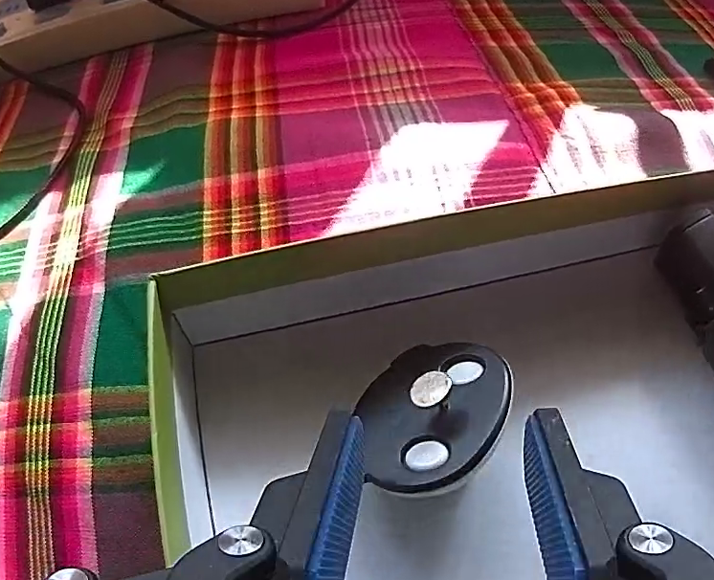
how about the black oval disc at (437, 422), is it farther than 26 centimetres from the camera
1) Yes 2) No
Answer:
2
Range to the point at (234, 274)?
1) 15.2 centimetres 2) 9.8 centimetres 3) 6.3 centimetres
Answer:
1
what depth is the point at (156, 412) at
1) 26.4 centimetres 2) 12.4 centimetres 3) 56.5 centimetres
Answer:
2
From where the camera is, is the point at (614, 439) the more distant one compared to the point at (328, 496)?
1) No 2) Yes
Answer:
2
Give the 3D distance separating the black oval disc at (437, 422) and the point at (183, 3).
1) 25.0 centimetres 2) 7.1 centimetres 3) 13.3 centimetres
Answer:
1
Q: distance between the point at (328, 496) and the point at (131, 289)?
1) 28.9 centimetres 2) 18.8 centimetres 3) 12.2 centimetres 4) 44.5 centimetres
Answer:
3
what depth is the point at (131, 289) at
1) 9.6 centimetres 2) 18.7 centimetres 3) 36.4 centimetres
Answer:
2
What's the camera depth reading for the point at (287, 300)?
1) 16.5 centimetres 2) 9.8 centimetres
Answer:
1
